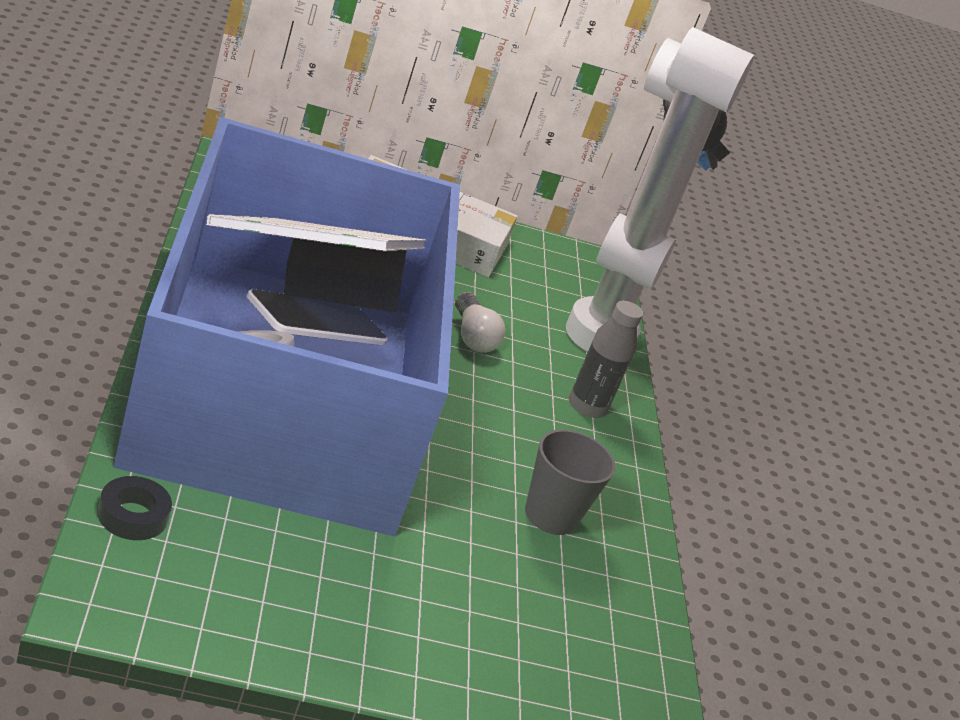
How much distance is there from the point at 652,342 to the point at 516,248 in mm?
1564

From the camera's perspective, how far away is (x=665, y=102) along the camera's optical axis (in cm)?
174.8

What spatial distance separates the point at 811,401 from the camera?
3.40 m

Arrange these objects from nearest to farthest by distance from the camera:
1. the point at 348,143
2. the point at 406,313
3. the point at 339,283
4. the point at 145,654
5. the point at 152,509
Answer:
the point at 145,654 < the point at 152,509 < the point at 339,283 < the point at 406,313 < the point at 348,143

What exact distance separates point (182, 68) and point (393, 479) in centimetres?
266.9

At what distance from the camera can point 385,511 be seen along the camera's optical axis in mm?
1350

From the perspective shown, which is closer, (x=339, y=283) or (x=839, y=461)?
(x=339, y=283)

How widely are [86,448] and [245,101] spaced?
2.661 ft

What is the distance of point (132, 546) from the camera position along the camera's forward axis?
125.7 cm

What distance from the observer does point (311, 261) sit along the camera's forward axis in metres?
1.45

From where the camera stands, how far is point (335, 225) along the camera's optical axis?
160.8 centimetres

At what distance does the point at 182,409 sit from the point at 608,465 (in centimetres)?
41.1

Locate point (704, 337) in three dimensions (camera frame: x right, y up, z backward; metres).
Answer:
(0.524, 0.053, -3.482)

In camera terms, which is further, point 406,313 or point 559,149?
point 559,149

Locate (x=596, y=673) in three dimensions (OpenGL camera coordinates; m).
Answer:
(0.102, -0.274, -1.304)

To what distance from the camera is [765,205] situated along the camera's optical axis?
164.60 inches

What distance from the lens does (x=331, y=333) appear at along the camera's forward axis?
144.1cm
